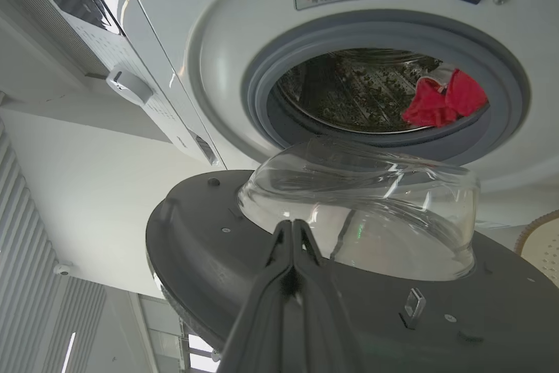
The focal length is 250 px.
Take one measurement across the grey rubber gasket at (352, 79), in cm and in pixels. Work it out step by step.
True size ≈ 25.3 cm
Opposite edges: (246, 70), (528, 96)
Size in the image = √((528 − 246)² + (96 − 70)²) = 283 px
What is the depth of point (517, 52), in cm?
17.2
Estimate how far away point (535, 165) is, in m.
0.298
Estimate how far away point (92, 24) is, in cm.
25.1
